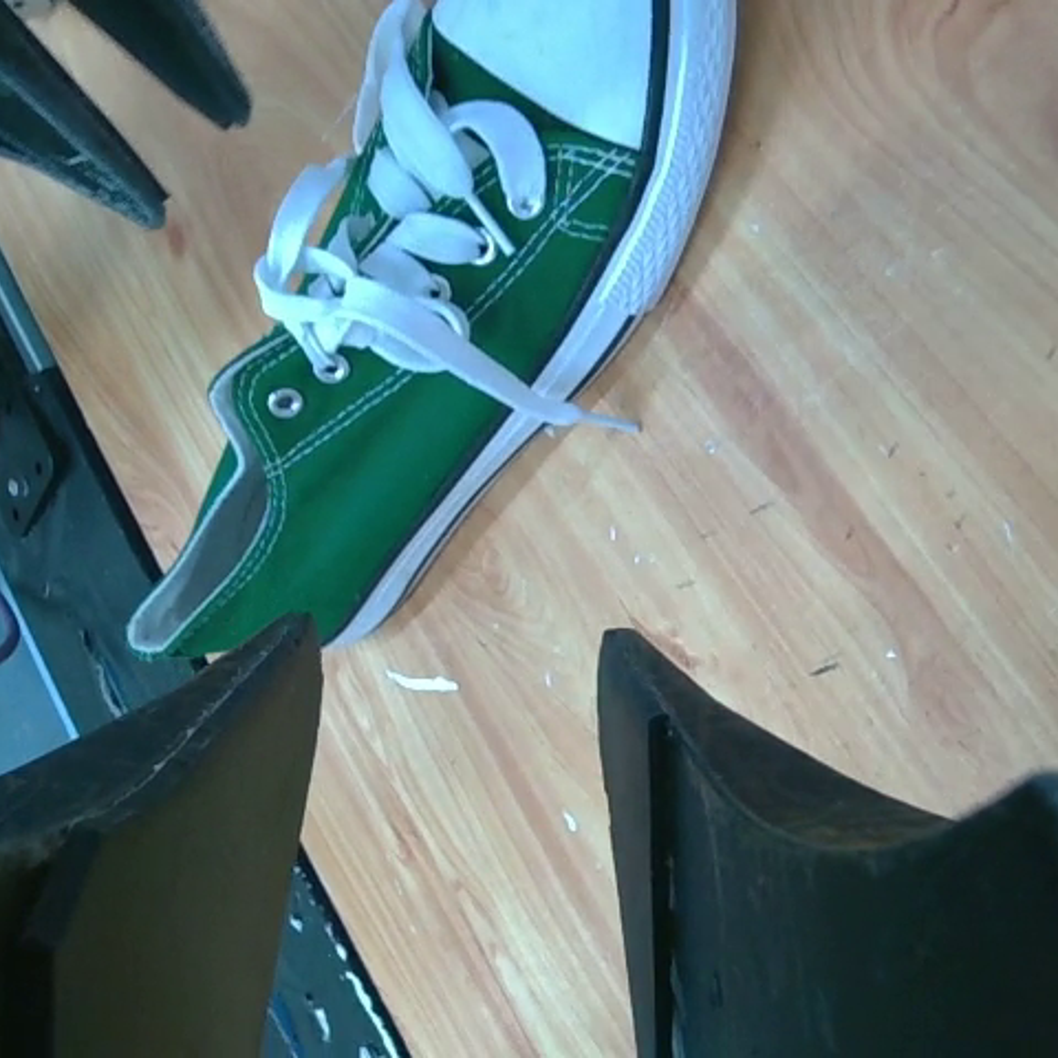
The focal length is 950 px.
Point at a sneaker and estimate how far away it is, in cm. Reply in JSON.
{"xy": [479, 281], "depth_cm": 24.2}
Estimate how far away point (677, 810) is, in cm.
8.0
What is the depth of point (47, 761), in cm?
9.1
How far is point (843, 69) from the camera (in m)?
0.22
